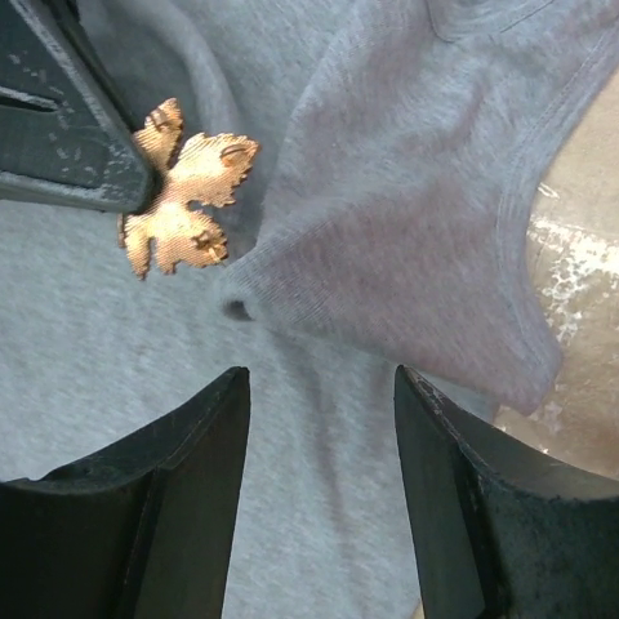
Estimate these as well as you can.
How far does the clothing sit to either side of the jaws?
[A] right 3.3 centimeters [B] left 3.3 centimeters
[A] right 3.3 centimeters
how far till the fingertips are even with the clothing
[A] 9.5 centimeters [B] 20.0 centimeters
[A] 9.5 centimeters
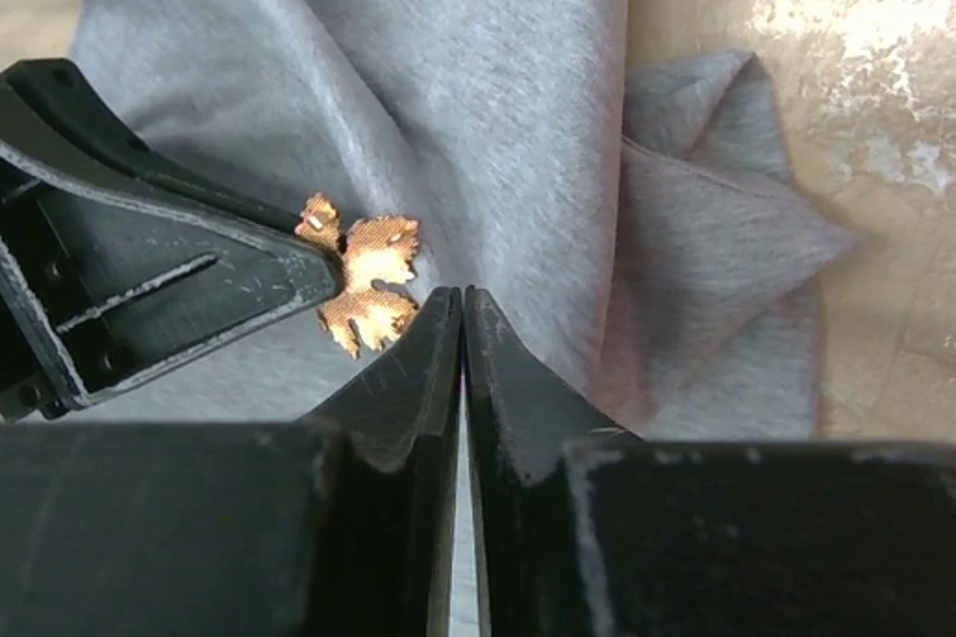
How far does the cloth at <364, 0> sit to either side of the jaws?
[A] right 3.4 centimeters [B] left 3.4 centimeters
[B] left 3.4 centimeters
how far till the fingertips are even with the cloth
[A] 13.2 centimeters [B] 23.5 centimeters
[A] 13.2 centimeters
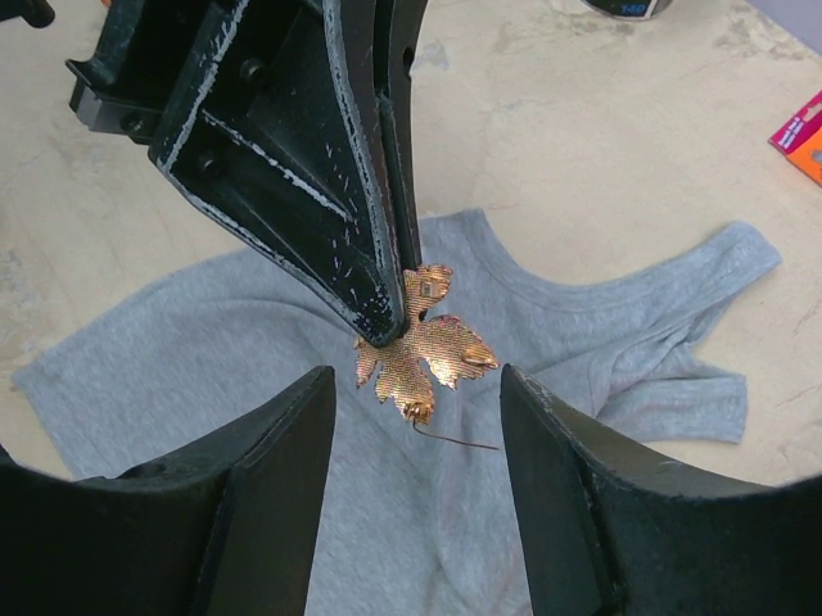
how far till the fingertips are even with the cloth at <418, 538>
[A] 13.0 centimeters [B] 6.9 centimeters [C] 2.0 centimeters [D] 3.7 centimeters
[C] 2.0 centimeters
